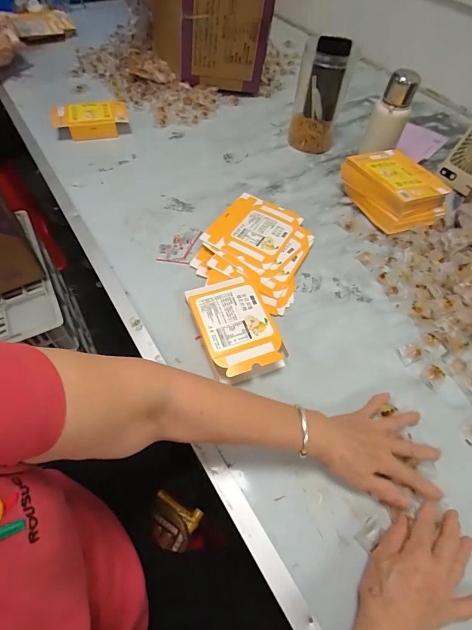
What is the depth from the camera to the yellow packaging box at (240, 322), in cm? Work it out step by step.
Edge pixels: (215, 284), (250, 371)
Physical span parallel to the image plane ≈ 14.0 cm
Apparent span = √((250 - 215)² + (371 - 284)²) = 94 px
Focal length ≈ 340 px
Distance from the camera = focal length × physical span / apparent span = 340 × 14.0 / 94 = 50.6 cm
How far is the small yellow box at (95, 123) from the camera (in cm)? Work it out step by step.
Edge pixels: (52, 123), (128, 117)
Physical span parallel to the image plane ≈ 18.4 cm
Apparent span = √((128 - 52)² + (123 - 117)²) = 76 px
Distance from the camera = focal length × physical span / apparent span = 340 × 18.4 / 76 = 82.3 cm
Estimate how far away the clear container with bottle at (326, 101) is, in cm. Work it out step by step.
Edge pixels: (335, 36), (304, 152)
Physical span parallel to the image plane ≈ 27.8 cm
Apparent span = √((335 - 304)² + (152 - 36)²) = 120 px
Distance from the camera = focal length × physical span / apparent span = 340 × 27.8 / 120 = 78.8 cm
